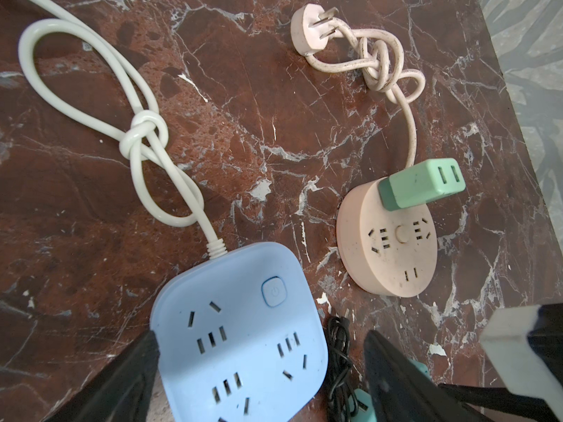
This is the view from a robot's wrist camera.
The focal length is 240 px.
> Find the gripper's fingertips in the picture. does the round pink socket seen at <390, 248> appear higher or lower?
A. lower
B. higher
B
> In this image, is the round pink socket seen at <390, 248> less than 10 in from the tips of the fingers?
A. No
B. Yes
B
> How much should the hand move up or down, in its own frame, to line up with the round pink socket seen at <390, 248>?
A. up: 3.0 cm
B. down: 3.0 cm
B
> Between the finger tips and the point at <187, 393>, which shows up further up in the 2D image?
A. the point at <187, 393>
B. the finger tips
B
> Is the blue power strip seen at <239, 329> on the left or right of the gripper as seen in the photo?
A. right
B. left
B
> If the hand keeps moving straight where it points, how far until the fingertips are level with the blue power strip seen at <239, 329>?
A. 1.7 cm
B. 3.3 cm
B
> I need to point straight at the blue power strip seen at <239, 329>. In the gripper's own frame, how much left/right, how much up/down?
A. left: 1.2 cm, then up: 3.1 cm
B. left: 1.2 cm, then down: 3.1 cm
B
